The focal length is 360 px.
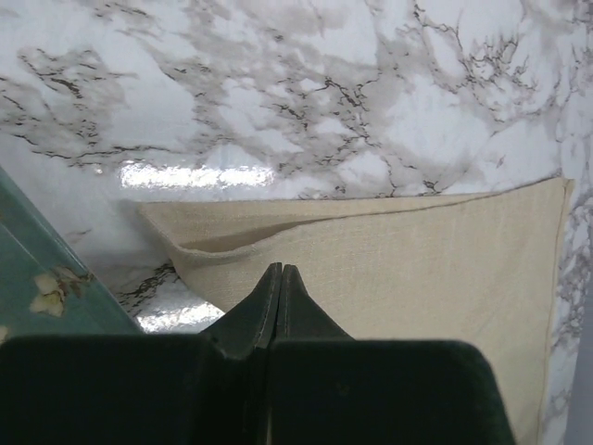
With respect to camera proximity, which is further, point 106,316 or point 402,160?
point 402,160

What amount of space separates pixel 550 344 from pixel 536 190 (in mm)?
243

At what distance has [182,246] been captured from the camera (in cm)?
16.1

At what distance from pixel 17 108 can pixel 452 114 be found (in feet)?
0.863

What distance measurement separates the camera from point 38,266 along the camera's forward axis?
12.8 cm

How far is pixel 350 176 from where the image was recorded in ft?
0.717

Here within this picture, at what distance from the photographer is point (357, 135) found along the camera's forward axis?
217 mm

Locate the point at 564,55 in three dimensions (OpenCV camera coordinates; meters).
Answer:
(0.278, -0.180, 0.376)

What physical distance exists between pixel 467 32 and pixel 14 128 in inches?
11.37

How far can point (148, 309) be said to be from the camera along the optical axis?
0.521 ft

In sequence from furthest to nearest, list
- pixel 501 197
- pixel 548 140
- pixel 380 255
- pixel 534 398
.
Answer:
pixel 534 398
pixel 548 140
pixel 501 197
pixel 380 255

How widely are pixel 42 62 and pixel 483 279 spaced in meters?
0.349

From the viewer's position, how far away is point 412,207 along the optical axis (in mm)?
258

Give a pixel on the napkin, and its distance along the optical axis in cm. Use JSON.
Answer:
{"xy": [417, 260], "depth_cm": 26.9}

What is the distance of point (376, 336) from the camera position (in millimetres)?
254

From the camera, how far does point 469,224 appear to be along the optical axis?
0.304 m

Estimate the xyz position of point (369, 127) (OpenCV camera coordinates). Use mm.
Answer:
(43, -61, 222)

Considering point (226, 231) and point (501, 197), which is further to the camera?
point (501, 197)
